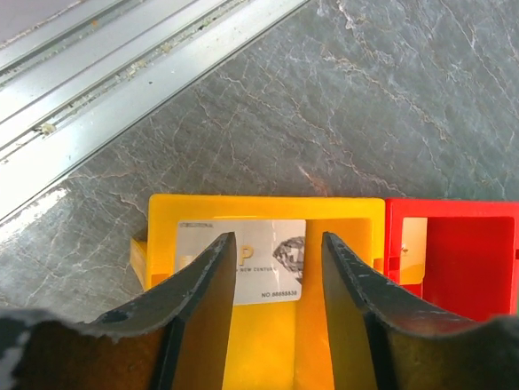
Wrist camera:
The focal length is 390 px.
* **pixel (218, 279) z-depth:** 10.8 cm.
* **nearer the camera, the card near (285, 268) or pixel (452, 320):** Pixel (452, 320).
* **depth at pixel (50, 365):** 3.8 cm.
